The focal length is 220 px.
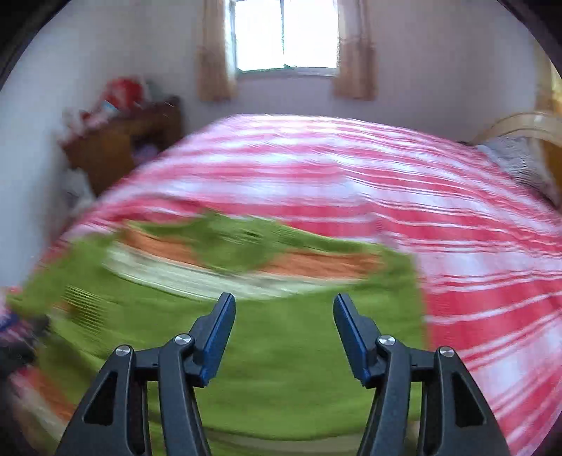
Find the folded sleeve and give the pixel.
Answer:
[65,359]

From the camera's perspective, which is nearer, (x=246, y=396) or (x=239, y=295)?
(x=246, y=396)

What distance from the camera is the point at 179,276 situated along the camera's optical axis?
213 mm

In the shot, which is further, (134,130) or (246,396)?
(134,130)

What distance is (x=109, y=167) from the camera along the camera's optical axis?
1.062m

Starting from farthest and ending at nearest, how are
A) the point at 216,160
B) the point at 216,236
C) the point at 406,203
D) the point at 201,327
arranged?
the point at 216,160 → the point at 406,203 → the point at 216,236 → the point at 201,327

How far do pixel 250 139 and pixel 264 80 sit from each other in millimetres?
1444

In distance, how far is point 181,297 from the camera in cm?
19.2

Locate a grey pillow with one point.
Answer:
(519, 164)

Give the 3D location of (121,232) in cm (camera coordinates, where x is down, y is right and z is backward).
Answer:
(-1.3, -23.0, -24.5)

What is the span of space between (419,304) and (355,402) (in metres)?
0.106

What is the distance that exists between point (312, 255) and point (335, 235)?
47 mm

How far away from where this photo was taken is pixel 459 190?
0.372 m

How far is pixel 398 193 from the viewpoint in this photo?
1.139 feet

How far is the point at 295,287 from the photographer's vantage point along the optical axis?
20.3 cm

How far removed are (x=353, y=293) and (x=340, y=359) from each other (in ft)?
0.211

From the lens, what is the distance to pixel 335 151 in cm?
51.0

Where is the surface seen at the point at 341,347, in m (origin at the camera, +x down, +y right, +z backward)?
(0.085, 0.047, -0.154)

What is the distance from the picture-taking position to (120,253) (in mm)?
223
